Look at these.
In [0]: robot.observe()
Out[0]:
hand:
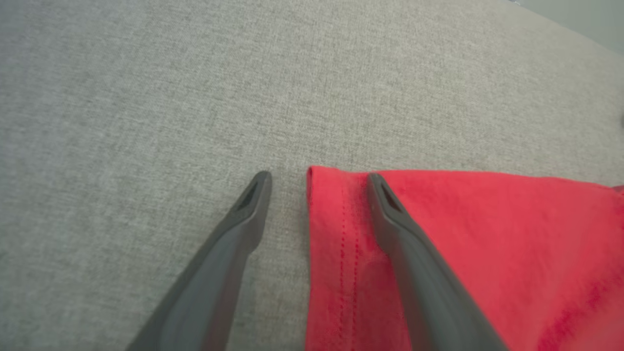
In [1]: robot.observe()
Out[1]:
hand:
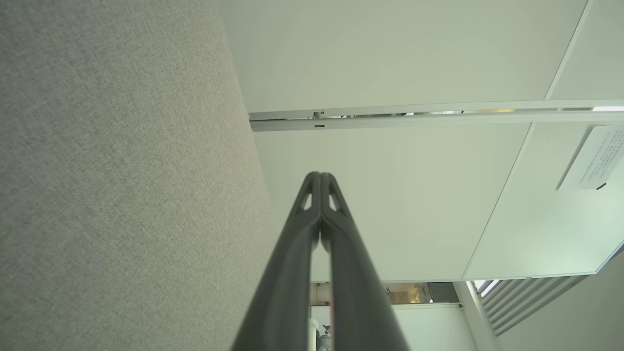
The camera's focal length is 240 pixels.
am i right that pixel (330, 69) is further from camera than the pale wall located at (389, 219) no
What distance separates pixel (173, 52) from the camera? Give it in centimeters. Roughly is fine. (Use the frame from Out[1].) I'd say 22cm.
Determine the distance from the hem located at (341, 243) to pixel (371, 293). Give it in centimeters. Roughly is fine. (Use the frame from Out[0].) About 2cm, straight-line.
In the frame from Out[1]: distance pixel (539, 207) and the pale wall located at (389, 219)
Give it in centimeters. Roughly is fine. My estimate is 61cm.
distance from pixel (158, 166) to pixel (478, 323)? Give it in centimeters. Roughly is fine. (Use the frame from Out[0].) About 12cm apart.
